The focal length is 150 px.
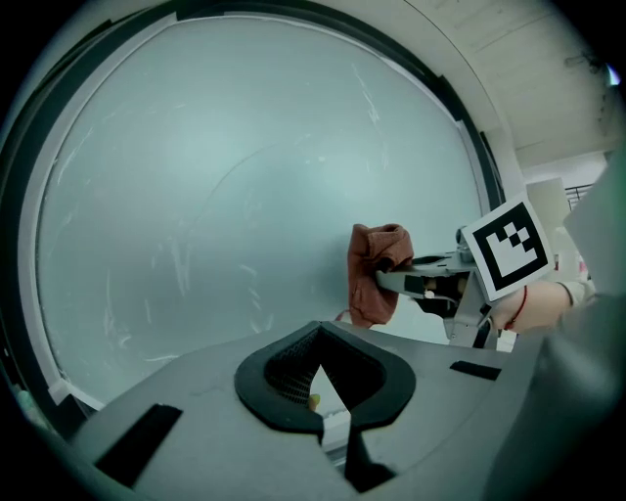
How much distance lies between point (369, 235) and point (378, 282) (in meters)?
0.074

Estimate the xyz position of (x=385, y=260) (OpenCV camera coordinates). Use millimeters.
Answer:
(81, 13, 159)

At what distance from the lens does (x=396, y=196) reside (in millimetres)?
262

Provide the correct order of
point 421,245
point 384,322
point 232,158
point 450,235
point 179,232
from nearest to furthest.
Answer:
point 179,232 < point 232,158 < point 384,322 < point 421,245 < point 450,235

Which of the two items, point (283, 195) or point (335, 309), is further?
point (335, 309)

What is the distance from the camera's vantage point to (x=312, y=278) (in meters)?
0.199

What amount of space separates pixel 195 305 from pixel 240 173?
0.177 meters

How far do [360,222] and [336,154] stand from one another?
0.121 metres

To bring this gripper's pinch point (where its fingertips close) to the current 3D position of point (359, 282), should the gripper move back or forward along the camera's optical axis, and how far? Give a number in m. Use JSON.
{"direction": "forward", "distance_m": 0.079}

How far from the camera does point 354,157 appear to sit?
231 millimetres

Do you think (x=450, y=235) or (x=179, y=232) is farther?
(x=450, y=235)

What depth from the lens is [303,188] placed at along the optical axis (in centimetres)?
19.8

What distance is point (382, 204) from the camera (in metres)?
0.248

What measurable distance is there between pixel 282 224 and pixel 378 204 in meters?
0.170

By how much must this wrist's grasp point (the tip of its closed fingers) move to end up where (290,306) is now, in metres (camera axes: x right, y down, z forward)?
(-0.040, 0.023, 0.078)

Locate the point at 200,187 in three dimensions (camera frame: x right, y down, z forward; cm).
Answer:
(-14.5, -7.9, 15.1)

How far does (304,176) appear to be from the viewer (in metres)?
0.199

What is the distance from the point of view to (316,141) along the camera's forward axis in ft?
0.679

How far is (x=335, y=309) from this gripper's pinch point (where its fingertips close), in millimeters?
108

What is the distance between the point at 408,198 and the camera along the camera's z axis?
275 mm

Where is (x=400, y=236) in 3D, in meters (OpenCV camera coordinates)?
(0.092, -0.014, 0.146)

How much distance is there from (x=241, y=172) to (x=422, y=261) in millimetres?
267

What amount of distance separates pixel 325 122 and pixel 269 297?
0.299 m

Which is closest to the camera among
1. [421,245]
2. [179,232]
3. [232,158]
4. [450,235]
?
[179,232]

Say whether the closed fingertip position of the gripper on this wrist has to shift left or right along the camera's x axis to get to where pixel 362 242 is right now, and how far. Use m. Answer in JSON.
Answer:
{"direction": "right", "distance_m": 0.050}

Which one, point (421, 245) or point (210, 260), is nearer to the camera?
point (210, 260)

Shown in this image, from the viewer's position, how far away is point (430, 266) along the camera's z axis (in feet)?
0.431
